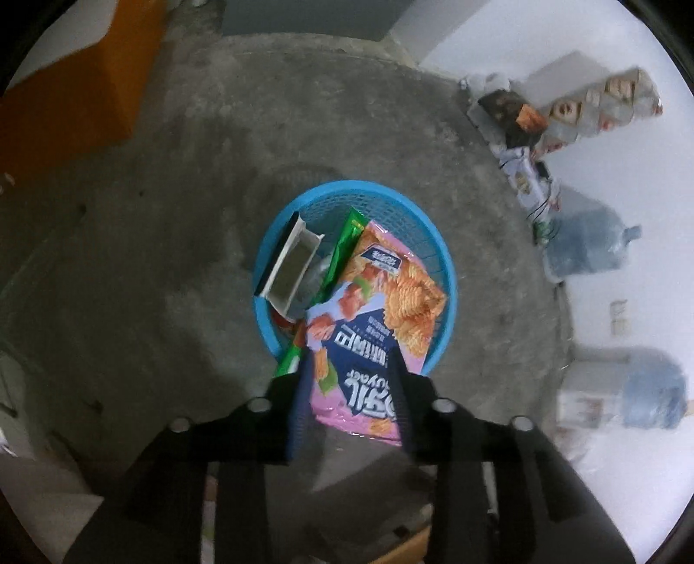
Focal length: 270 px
more remote of point <134, 392> and point <328, 77>: point <328, 77>
more remote of point <466, 204> and point <234, 243>: point <466, 204>
depth at point <166, 194>: 37.9 cm
point <278, 183> distance from viewpoint: 46.9 cm
